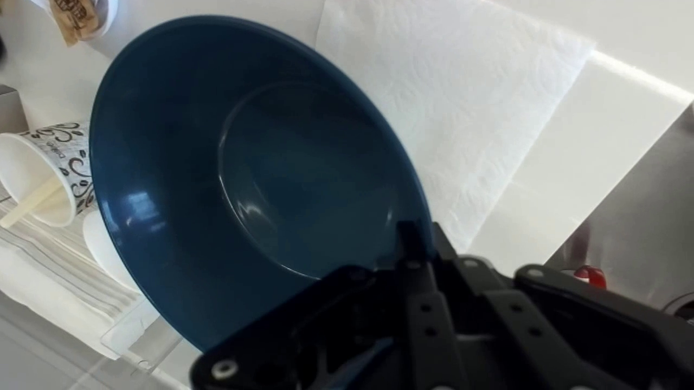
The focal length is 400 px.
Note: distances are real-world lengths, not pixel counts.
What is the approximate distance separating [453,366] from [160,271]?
189 mm

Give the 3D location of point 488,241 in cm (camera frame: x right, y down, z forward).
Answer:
(11.8, 3.8, 33.8)

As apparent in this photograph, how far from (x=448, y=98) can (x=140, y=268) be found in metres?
0.229

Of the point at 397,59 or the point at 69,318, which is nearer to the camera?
the point at 397,59

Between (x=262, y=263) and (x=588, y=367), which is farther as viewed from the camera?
(x=262, y=263)

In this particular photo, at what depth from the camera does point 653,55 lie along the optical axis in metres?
0.239

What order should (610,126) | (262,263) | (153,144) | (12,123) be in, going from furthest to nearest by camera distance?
(12,123)
(610,126)
(262,263)
(153,144)

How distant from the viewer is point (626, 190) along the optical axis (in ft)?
1.487

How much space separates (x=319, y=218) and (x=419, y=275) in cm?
11.5

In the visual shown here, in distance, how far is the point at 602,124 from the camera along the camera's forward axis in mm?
266

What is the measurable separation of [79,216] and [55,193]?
0.155 feet

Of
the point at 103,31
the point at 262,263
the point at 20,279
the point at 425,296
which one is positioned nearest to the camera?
the point at 425,296

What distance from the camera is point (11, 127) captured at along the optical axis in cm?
47.9

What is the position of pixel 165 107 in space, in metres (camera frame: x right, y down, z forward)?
(-0.091, -0.045, 0.198)

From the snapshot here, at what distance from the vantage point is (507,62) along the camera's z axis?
267 mm

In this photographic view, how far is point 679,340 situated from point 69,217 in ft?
1.359

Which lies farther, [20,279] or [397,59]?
[20,279]

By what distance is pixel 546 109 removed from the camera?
0.896 ft

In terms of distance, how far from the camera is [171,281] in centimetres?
22.1

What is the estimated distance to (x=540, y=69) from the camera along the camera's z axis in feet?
0.862

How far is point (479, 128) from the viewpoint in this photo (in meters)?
0.295

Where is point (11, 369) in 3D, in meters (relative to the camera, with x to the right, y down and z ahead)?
(-0.371, 0.190, 0.438)

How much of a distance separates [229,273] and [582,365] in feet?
0.653
